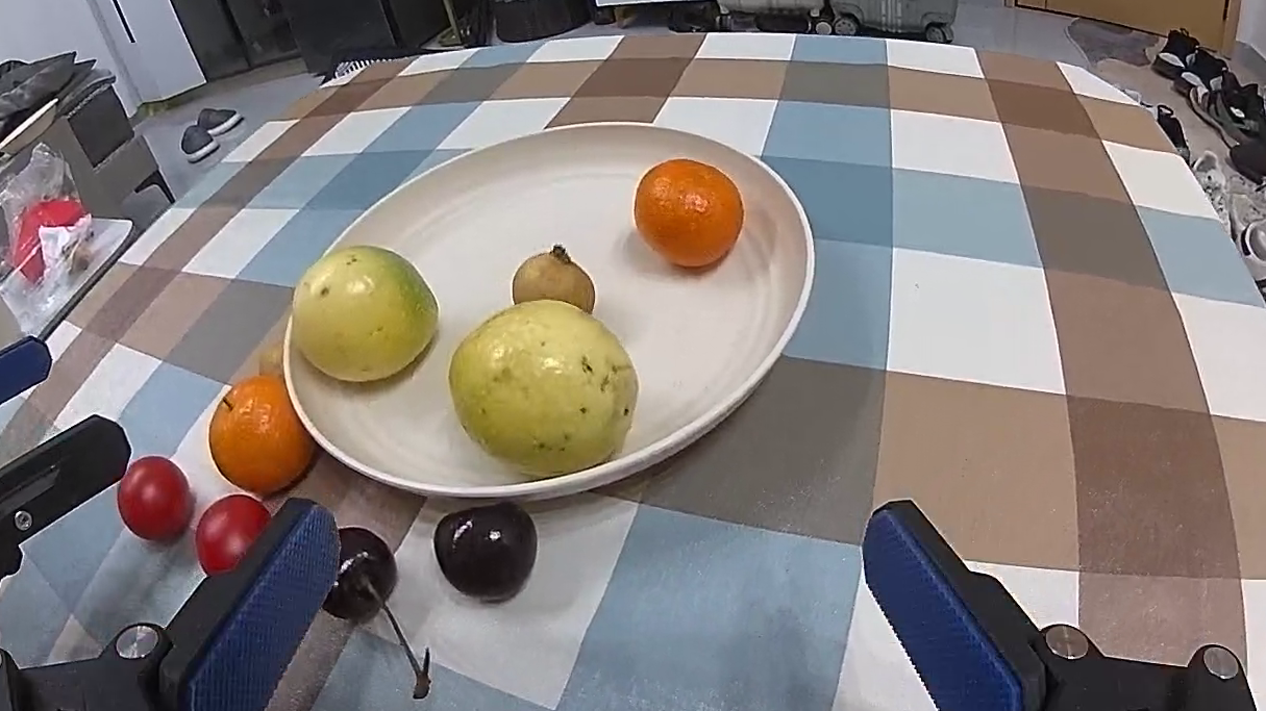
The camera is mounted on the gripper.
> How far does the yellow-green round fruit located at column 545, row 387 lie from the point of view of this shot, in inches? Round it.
7 in
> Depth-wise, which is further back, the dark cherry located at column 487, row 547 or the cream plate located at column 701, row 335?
The cream plate
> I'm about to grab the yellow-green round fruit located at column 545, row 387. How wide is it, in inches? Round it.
2 in
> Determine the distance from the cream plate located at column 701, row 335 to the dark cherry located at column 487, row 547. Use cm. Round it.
12 cm
